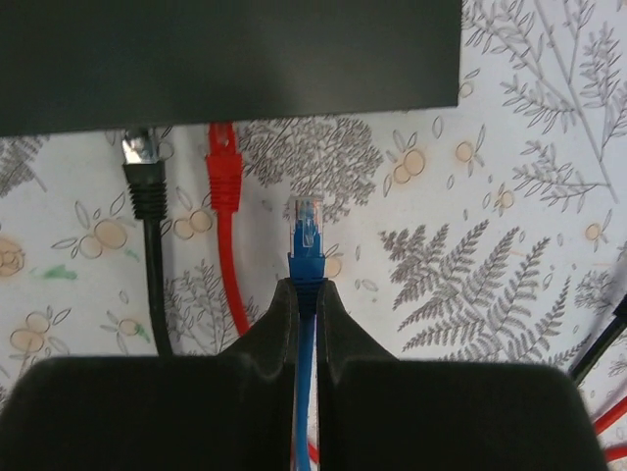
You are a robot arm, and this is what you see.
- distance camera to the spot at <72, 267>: 15.8 cm
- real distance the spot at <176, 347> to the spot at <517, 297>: 17.3 cm
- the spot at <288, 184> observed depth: 16.3 cm
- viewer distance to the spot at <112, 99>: 12.1 cm
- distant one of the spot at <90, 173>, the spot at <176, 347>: the spot at <176, 347>
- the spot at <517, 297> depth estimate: 20.1 cm
